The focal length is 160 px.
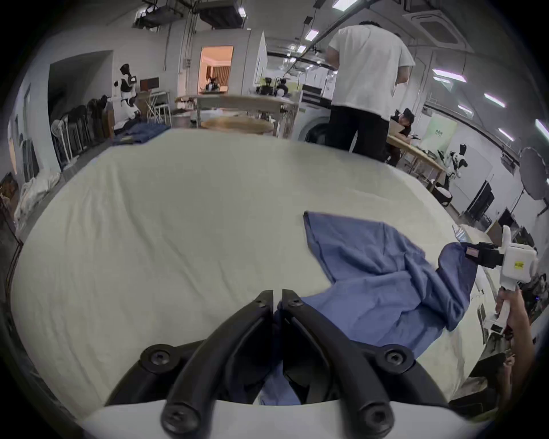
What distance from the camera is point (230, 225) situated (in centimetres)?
29.1

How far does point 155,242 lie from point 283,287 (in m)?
0.225

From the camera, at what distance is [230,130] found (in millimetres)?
1206

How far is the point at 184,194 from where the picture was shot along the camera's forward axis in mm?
326

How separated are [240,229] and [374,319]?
26.9 cm

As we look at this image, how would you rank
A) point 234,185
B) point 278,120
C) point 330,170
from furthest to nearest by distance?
point 278,120 > point 330,170 > point 234,185

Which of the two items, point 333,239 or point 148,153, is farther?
point 148,153

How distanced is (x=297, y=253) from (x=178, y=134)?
2.574 ft

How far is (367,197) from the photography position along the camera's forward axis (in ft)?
1.546

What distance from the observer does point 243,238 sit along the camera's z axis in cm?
27.7

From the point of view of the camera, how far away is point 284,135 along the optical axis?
1425mm

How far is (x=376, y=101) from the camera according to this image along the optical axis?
25.71 inches

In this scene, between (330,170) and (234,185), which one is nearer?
(234,185)

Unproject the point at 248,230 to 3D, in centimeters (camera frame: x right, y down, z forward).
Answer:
(-4.8, 1.9, 29.1)

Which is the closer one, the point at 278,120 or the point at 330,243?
the point at 330,243

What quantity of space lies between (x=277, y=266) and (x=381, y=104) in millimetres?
1044

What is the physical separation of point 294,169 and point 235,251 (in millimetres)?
353

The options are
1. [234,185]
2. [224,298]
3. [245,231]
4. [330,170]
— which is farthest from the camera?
[330,170]

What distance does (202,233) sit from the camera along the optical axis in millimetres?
265

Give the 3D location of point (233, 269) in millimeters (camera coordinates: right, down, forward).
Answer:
(-61, 74, 232)

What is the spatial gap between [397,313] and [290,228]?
25.2 centimetres

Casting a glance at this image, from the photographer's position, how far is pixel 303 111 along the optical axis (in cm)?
105.0

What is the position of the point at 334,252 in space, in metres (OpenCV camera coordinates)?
(0.108, 0.058, 0.278)
